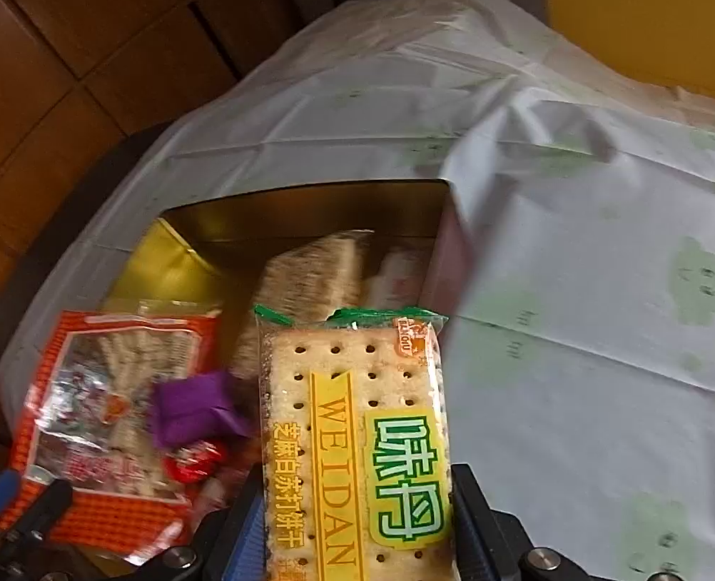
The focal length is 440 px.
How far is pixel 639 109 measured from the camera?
21.14 inches

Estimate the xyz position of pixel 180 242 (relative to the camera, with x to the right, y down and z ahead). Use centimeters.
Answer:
(-16.7, -5.0, 39.3)

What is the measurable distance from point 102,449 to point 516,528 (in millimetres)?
276

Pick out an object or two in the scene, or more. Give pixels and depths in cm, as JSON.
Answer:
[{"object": "cracker packet", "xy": [359, 487], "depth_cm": 9.7}]

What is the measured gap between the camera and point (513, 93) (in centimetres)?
36.1

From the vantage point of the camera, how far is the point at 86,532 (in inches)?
7.89

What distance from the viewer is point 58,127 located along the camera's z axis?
2.554 ft

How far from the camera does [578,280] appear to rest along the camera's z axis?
0.239 metres

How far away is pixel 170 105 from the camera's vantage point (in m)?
1.012

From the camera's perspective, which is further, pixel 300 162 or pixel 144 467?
pixel 300 162

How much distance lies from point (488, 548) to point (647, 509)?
147mm

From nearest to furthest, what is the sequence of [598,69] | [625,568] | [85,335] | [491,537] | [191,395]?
[491,537] < [625,568] < [191,395] < [85,335] < [598,69]

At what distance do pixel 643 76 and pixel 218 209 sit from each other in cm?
78.2

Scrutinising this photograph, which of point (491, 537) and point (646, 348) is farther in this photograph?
point (646, 348)

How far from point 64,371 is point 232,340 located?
13.4 cm

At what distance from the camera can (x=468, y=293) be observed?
257mm

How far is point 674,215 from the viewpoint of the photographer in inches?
9.43

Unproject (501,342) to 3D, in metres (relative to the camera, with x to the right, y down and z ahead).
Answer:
(0.080, 0.028, 0.232)
